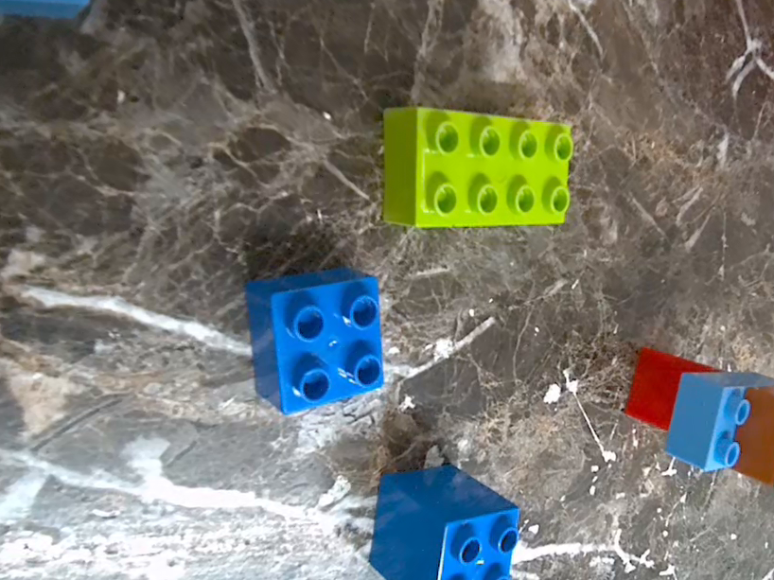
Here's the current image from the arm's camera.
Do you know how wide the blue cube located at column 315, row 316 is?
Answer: 35 millimeters
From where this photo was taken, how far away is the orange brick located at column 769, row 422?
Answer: 238 millimeters
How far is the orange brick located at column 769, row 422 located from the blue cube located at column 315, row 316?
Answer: 171 millimeters
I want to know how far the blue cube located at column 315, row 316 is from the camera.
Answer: 168 millimeters
